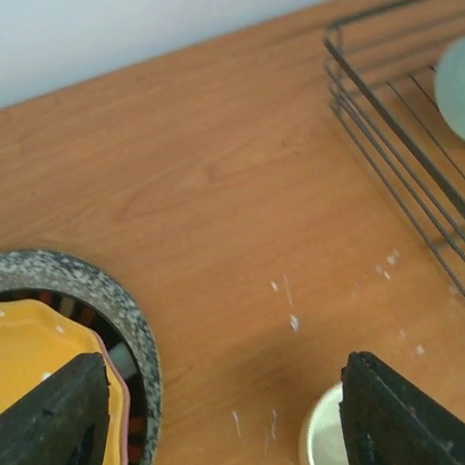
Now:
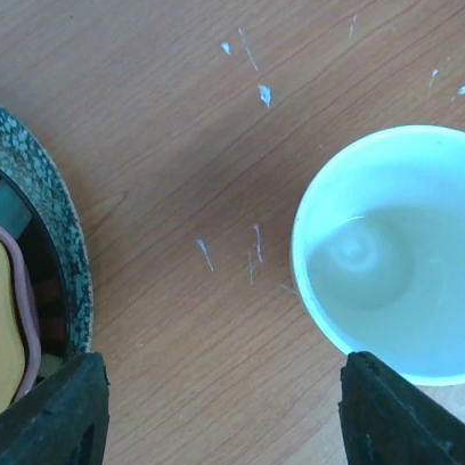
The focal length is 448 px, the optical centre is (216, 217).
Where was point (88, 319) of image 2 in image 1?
[153, 452]
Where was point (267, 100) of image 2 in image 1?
[294, 326]
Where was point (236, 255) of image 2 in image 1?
[257, 429]
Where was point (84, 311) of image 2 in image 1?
[151, 446]
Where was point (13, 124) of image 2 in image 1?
[131, 304]
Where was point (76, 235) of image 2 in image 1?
[158, 389]
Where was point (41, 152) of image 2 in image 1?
[147, 328]
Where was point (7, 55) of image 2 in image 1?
[131, 254]
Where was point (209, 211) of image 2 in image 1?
[244, 393]
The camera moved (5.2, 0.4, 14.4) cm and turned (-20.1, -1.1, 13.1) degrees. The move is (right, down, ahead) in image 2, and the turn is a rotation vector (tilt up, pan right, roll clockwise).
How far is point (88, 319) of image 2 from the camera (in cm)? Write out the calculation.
In image 1: (153, 452)
Lens distortion: small
Corrected for the turn = (153, 452) rotated by (20.1, 1.1, -13.1) degrees = (200, 284)
Shift in x = 200 - 88 = 112 px
Pixels from centre = 200 - 216 = -16 px
Depth = (focal length × move right - pixels from centre × move ahead) / shift = (448 × 5.2 - (-16) × 14.4) / 112 = (2329.6 - (-230.4)) / 112 = 2560 / 112 = 22.9 cm
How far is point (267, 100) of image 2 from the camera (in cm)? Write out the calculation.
In image 1: (294, 326)
Lens distortion: small
Corrected for the turn = (294, 326) rotated by (20.1, 1.1, -13.1) degrees = (306, 147)
Shift in y = 147 - 100 = 47 px
Pixels from centre = 147 - 217 = -70 px
Depth = (focal length × move down - pixels from centre × move ahead) / shift = (448 × 0.4 - (-70) × 14.4) / 47 = (179.2 - (-1008)) / 47 = 1187.2 / 47 = 25.3 cm
